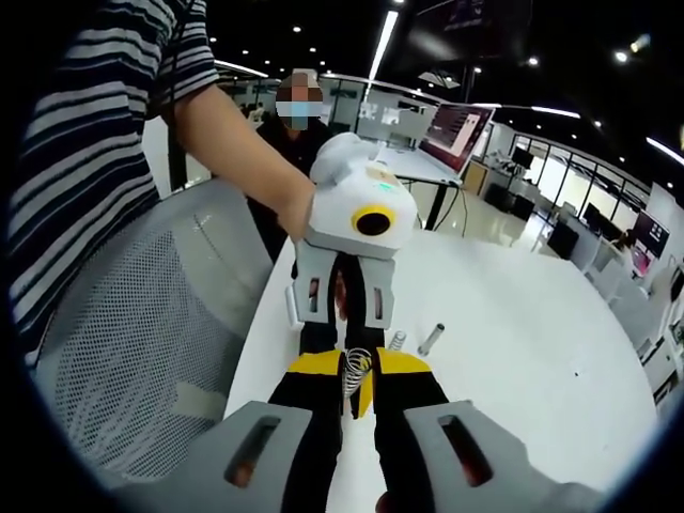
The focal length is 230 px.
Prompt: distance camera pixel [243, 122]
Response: about 0.207m

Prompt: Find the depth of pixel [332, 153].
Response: about 0.145m

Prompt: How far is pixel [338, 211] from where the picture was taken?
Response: about 0.145m

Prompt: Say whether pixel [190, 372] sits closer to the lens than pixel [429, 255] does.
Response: yes

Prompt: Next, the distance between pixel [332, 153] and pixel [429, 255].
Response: about 0.409m

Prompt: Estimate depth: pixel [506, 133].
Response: about 4.078m

